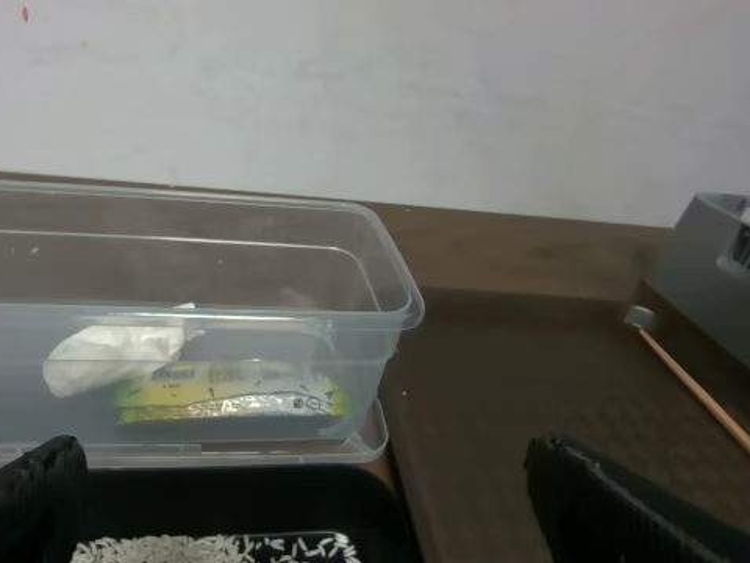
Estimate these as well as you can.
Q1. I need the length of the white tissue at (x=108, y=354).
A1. ~7.4 cm

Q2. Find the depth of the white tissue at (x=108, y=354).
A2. ~24.5 cm

